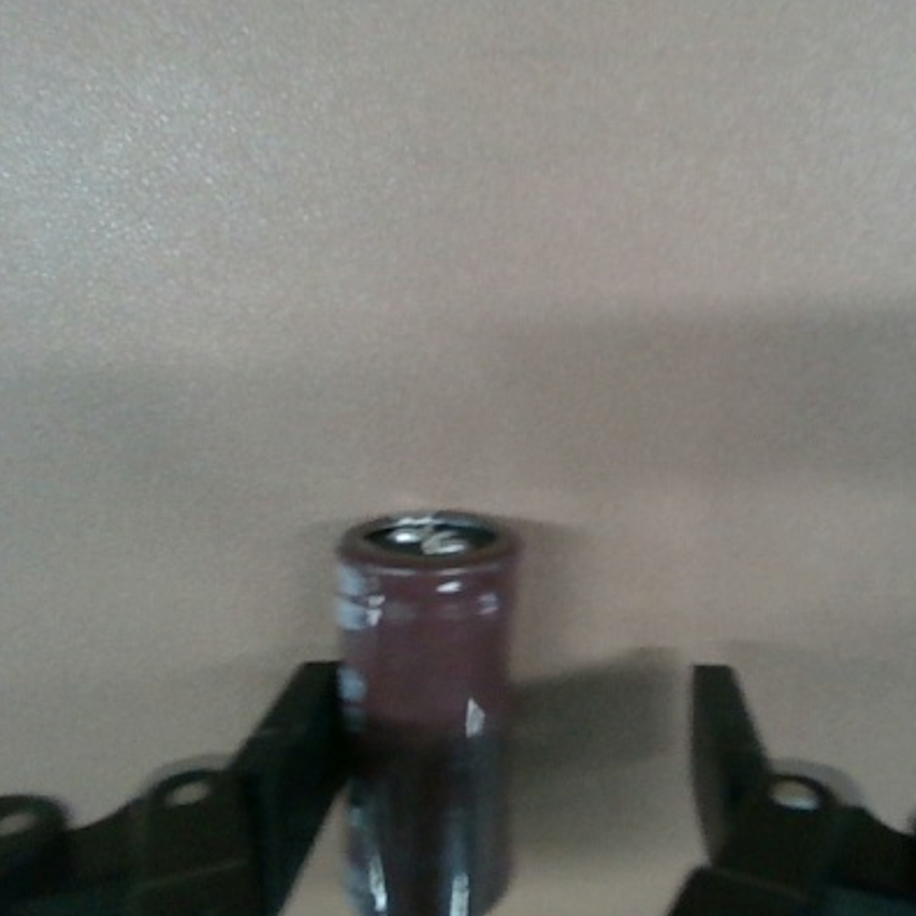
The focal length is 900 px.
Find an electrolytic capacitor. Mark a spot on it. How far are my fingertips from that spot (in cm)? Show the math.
Where the fingertips would meet: pixel (514, 737), depth ≈ 16.4 cm
Electrolytic capacitor: pixel (425, 750), depth ≈ 13.4 cm
Ahead = object depth - fingertip depth = 13.4 - 16.4 = -3.0 cm
Right of the fingertips ≈ -1.1 cm
Down from the fingertips ≈ -0.9 cm
Total distance = √(ahead² + right² + down²) = √((-3.0)² + (-1.1)² + (-0.9)²) = 3.3 cm
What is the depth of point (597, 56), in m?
0.150
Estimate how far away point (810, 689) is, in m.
0.167
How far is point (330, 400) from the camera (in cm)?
15.8
